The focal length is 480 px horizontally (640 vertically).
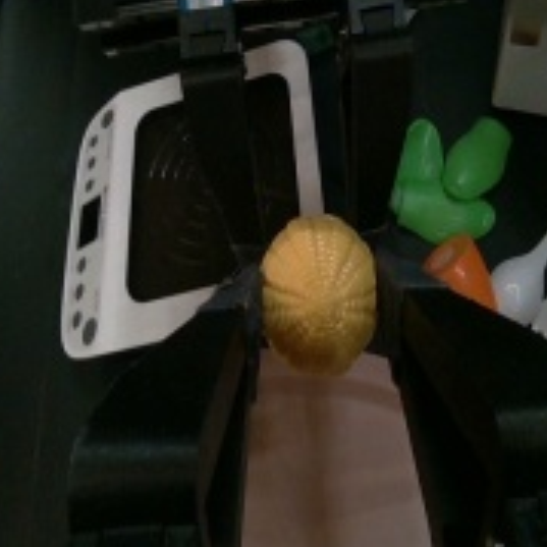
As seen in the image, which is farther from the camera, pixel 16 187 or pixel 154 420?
pixel 16 187

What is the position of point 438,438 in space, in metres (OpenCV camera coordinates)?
(0.038, 0.029, 0.112)

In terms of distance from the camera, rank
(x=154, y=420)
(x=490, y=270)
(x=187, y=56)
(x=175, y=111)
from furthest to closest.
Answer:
1. (x=175, y=111)
2. (x=490, y=270)
3. (x=187, y=56)
4. (x=154, y=420)

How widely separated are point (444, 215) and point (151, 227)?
0.188m

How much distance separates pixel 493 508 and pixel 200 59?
13.8 cm

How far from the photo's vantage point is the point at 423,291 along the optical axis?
0.369ft

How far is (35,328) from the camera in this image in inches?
14.16

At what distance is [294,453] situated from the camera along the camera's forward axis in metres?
0.276

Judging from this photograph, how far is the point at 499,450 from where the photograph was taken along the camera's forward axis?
73 mm

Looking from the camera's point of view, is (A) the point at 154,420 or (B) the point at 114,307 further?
(B) the point at 114,307

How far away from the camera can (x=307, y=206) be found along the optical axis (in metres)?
0.297

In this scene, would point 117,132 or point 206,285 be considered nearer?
point 206,285

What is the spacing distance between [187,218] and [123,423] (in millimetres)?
244

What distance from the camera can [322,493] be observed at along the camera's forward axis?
26.6 cm

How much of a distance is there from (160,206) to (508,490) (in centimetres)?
28.3

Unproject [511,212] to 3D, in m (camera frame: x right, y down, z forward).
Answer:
(0.143, -0.027, 0.279)

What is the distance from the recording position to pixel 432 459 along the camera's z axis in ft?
0.362

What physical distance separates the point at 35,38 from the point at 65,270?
24.4 centimetres

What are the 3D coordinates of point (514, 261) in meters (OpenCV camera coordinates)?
(0.137, -0.005, 0.266)

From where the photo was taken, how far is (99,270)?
0.321 metres

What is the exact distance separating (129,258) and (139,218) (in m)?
0.022

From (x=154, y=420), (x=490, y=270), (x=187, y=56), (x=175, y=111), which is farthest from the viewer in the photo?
(x=175, y=111)

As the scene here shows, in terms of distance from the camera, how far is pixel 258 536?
0.268 meters
